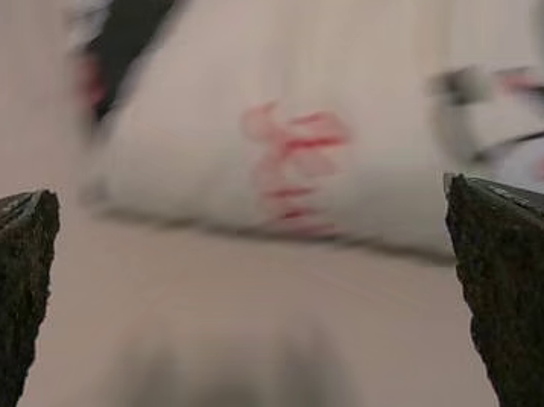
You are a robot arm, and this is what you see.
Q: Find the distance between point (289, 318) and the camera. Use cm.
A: roughly 34.2 cm
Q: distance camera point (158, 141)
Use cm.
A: roughly 31.6 cm
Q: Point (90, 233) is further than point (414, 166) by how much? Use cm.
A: roughly 7.1 cm
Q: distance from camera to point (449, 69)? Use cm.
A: roughly 29.5 cm
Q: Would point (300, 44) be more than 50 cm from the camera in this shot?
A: no
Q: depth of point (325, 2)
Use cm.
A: roughly 31.9 cm
